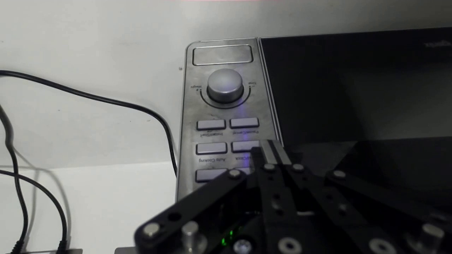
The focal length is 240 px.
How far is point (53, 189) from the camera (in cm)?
49.8
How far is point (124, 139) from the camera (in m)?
0.436
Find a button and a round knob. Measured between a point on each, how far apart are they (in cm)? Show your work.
Button: pixel (207, 148), depth: about 18.2 cm
Round knob: pixel (225, 85), depth: about 20.5 cm
Gap in the image plane: about 5.3 cm
Depth gap = 20.5 - 18.2 = 2.3 cm
Straight-line distance = sqrt(gap in the image plane^2 + depth gap^2) = sqrt(5.3^2 + 2.3^2) = 5.8 cm
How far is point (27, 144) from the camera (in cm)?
43.9
